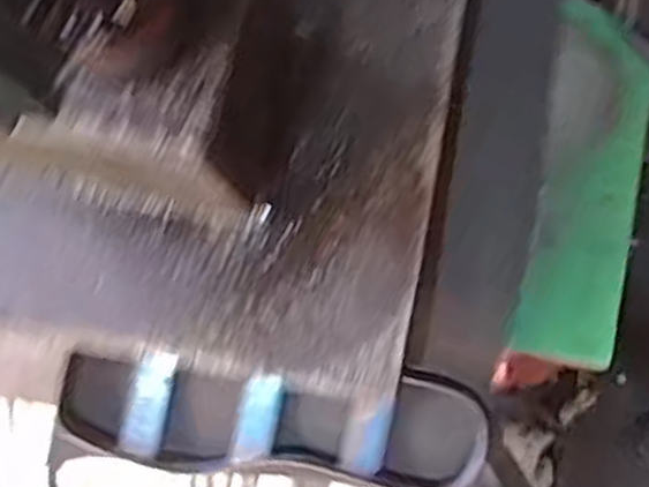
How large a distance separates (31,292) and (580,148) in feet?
1.181

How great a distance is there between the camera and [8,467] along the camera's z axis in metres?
1.213

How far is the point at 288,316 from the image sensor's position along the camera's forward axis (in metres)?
0.524

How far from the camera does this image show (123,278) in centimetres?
54.1

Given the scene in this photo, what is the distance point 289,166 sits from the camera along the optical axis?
53.2 centimetres

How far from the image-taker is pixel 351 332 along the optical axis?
0.520 meters

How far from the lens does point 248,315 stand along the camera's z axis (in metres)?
0.525

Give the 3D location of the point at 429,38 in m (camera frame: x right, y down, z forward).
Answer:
(0.066, -0.128, 0.536)

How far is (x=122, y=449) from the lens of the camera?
588 mm

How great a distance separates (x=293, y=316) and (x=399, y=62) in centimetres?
16.8

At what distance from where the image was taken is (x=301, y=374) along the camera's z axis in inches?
20.34

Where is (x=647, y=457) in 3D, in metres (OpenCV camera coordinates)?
(0.445, 0.290, 1.229)

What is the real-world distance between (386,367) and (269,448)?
0.106 m

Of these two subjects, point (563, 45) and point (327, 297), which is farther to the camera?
point (563, 45)

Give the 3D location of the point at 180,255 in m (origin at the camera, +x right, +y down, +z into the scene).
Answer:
(-0.086, 0.006, 0.540)

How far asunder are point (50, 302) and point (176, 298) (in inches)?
2.96

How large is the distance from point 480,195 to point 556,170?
9.33 inches

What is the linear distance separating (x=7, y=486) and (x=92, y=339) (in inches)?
30.63

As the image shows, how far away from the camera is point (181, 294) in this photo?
535 millimetres

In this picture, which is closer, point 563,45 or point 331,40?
point 331,40
